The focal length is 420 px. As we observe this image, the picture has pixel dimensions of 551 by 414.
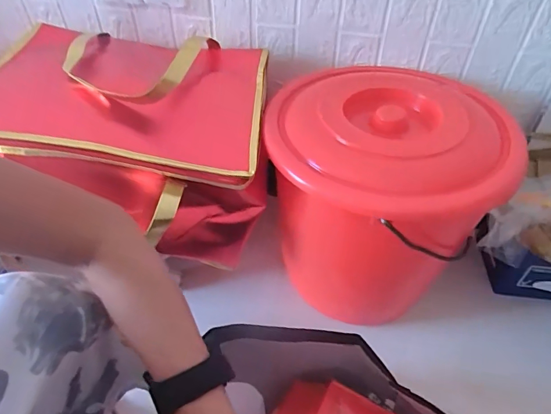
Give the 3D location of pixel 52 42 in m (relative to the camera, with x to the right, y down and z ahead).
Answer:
(-0.364, -0.268, 0.678)

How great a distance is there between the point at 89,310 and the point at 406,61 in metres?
0.645

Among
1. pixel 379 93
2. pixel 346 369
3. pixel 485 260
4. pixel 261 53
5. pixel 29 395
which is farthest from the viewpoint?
pixel 485 260

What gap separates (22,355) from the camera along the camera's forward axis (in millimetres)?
305

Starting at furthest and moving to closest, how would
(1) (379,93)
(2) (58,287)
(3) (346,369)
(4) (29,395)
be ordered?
(1) (379,93) > (3) (346,369) > (2) (58,287) > (4) (29,395)

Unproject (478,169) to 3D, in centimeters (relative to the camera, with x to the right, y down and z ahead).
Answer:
(25.0, -4.6, 51.3)

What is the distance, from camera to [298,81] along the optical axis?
2.311 feet

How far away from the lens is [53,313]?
13.11 inches

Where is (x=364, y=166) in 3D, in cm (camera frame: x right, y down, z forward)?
(11.4, -5.2, 53.6)

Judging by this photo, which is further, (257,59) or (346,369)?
(257,59)

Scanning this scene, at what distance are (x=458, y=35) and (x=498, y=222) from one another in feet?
1.040

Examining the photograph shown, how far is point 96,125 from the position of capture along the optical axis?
586mm

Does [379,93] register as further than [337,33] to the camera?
No

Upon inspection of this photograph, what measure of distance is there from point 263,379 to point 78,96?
18.45 inches

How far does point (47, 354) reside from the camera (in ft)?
1.031

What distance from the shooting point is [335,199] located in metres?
0.528

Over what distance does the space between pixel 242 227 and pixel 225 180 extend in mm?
129

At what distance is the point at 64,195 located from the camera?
0.315m

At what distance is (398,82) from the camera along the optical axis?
0.669 meters

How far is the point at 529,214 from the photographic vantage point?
66.2cm

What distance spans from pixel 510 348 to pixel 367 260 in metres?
0.421

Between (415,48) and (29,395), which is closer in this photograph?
(29,395)

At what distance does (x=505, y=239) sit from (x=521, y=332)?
0.260 metres
